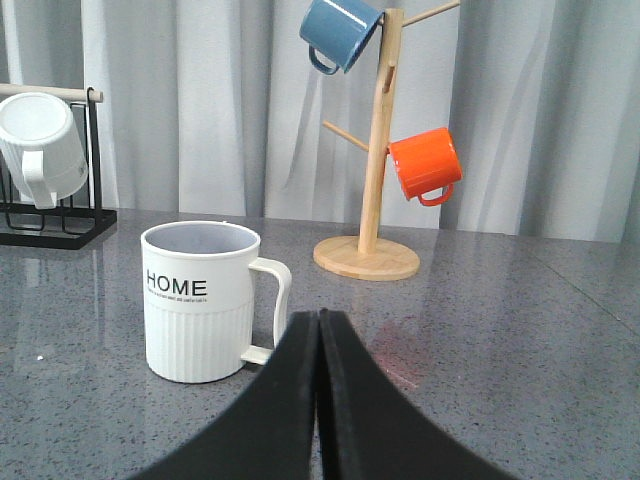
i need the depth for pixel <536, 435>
0.321m
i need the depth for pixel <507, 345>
0.438m
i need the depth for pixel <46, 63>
0.707m
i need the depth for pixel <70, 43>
0.706m
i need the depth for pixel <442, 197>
0.605m
